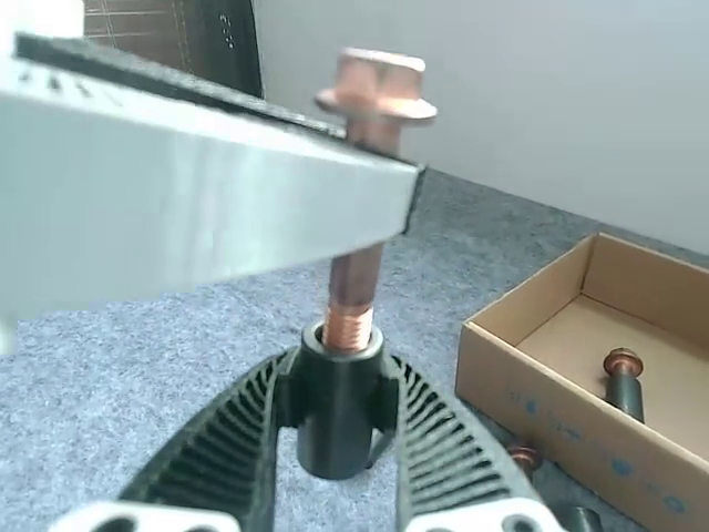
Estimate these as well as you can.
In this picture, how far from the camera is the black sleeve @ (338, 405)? ~109 millimetres
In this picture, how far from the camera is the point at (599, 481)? ~227 millimetres
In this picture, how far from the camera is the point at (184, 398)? ~288 millimetres
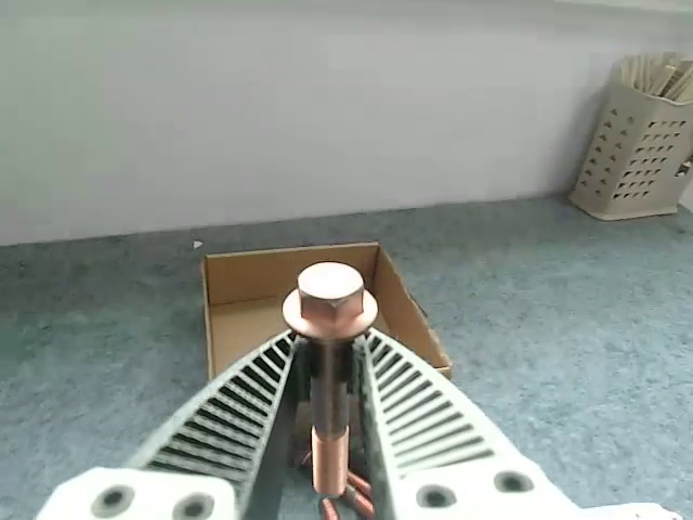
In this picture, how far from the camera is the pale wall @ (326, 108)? ~489 millimetres
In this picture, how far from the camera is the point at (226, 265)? ~398 millimetres
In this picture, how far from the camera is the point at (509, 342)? ~424 millimetres
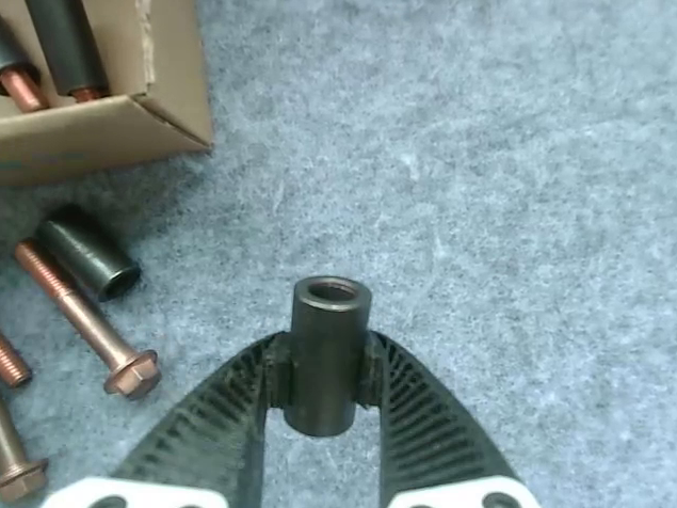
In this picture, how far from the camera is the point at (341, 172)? ~174 millimetres
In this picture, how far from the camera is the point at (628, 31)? ~162 millimetres
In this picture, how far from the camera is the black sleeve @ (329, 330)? ~102 millimetres
